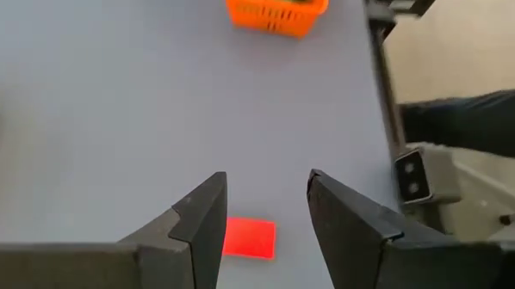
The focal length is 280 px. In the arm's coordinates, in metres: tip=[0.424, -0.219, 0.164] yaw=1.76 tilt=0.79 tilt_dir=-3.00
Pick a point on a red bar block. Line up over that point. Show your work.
Red bar block: pixel (250, 236)
Where the gripper would land: (245, 231)
Error right in the picture ≈ 0.004 m
Error up in the picture ≈ -0.004 m
Picture right, in the arm's axes = (cos(yaw), sin(yaw)) = (cos(1.76), sin(1.76)) = (-0.188, 0.982)
Picture up, in the arm's axes = (-sin(yaw), cos(yaw)) = (-0.982, -0.188)
Move = error right * picture right + error up * picture up = 0.004 * (-0.188, 0.982) + (-0.004) * (-0.982, -0.188) = (0.003, 0.005) m
Goal = tip + move = (0.424, -0.219) + (0.003, 0.005) = (0.427, -0.214) m
Length of the move = sqrt(0.003^2 + 0.005^2) = 0.006 m
Lined up before the move (within 0.02 m)? 0.006 < 0.02, so yes
